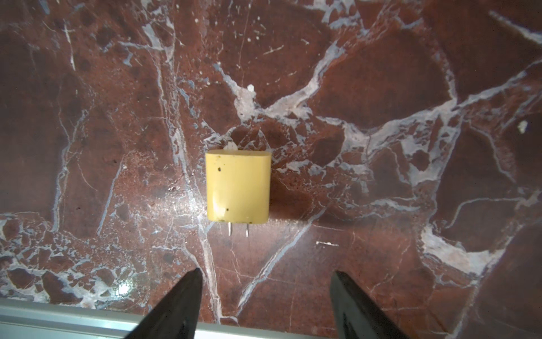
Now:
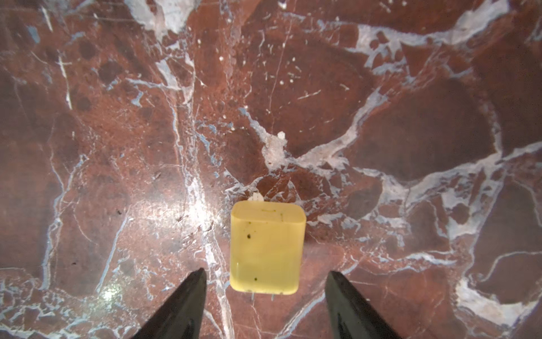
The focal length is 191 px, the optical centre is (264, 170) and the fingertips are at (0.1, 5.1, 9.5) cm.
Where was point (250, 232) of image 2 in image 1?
[220, 165]
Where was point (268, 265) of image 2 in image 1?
[237, 197]
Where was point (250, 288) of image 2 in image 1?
[223, 218]
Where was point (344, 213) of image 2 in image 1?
[310, 160]
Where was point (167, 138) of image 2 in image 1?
[153, 93]
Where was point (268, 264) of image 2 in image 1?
[237, 196]
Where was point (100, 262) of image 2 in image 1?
[100, 207]
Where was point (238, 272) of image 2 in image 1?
[210, 203]
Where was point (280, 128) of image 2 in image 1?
[249, 81]
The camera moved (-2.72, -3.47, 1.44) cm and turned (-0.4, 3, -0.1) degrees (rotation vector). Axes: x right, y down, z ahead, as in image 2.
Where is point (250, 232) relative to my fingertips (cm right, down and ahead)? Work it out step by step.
Same point in image 1: (220, 165)
Lens distortion: small
Corrected for the turn = (220, 165) rotated by (0.4, -3, 0.1) degrees = (209, 164)
Shift in y = 164 − 232 = -68 px
Pixels from centre = 164 − 170 = -6 px
Depth = (focal length × move down − pixels from centre × move ahead) ÷ shift = (191 × (-3.47) − (-6) × 1.44) ÷ (-68) = (-662.77 − (-8.64)) ÷ (-68) = -654.13 ÷ (-68) = 9.6 cm
Right of the camera ≈ -0.7 cm
Down from the camera ≈ 2.9 cm
From the fingertips = (right, down, depth) − fingertips = (-0.7, 2.9, 9.6) − (0.1, 5.1, 9.5) = (-0.8, -2.2, 0.1) cm
Between the fingers? no
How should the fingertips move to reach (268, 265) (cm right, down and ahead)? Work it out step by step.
Same point in image 1: (237, 197)
Lens distortion: small
Corrected for the turn = (237, 197) rotated by (0.4, -3, 0.1) degrees = (227, 196)
Shift in y = 196 − 265 = -69 px
Pixels from centre = 196 − 170 = 26 px
Depth = (focal length × move down − pixels from centre × move ahead) ÷ shift = (191 × (-3.47) − 26 × 1.44) ÷ (-69) = (-662.77 − 37.44) ÷ (-69) = -700.21 ÷ (-69) = 10.1 cm
Right of the camera ≈ 0.2 cm
Down from the camera ≈ 4.7 cm
From the fingertips = (right, down, depth) − fingertips = (0.2, 4.7, 10.1) − (0.1, 5.1, 9.5) = (0.1, -0.4, 0.6) cm
Between the fingers? maybe
